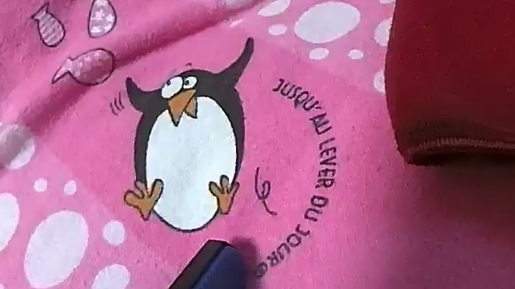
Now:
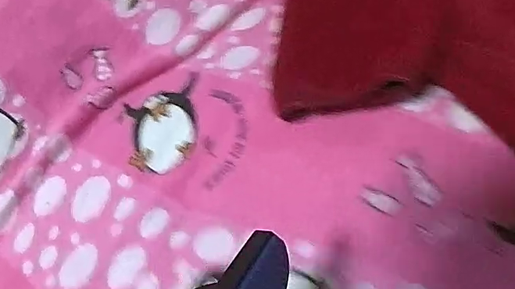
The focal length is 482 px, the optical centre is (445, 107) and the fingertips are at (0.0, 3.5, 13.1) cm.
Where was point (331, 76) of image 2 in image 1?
[495, 90]
